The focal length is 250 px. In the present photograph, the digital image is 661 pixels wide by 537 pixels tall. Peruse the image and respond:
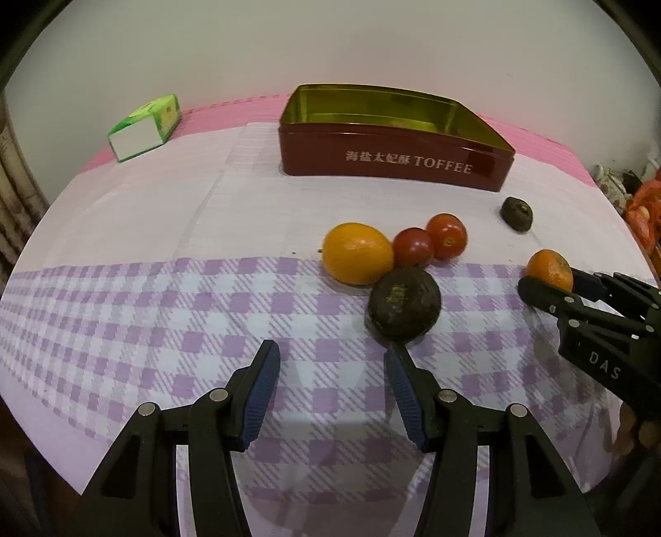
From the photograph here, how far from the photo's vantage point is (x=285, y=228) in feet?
0.572

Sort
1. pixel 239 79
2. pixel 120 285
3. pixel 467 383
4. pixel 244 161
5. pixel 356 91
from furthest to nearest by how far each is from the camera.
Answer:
pixel 239 79
pixel 356 91
pixel 244 161
pixel 120 285
pixel 467 383

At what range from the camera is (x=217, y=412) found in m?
0.066

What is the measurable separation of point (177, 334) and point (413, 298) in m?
0.131

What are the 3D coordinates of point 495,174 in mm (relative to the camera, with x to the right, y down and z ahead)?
(164, -104, 200)

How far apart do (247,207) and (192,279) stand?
7.4cm

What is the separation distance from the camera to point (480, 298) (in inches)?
5.66

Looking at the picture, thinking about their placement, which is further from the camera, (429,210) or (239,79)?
(239,79)

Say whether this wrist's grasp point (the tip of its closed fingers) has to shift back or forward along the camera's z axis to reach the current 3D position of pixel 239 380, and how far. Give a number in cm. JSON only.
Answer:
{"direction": "back", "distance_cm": 4.5}

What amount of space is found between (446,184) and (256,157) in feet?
0.637

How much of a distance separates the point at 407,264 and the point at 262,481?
5.37 inches

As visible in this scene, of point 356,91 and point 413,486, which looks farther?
point 356,91

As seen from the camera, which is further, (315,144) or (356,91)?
(356,91)

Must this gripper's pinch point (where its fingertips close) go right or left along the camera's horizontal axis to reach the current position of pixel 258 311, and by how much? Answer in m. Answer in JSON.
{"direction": "left", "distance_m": 0.040}

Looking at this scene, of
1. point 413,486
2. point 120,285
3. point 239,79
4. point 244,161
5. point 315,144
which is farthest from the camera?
point 239,79

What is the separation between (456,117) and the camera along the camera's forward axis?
28.4 centimetres

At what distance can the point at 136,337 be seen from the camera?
123mm

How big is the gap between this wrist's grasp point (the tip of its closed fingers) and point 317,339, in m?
0.008

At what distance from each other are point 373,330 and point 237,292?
0.265 ft

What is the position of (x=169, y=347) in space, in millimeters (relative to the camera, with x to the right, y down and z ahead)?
(-93, 40, 121)

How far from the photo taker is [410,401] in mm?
80

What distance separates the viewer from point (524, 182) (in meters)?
0.241

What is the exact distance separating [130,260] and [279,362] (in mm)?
153

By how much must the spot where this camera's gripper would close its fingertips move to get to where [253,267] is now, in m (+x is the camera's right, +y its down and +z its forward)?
(-0.048, -0.042, 0.023)

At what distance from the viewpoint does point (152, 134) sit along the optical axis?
266 mm

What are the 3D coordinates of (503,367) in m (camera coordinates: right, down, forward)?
(0.100, 0.052, 0.117)

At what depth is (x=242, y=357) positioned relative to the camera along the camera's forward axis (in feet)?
0.397
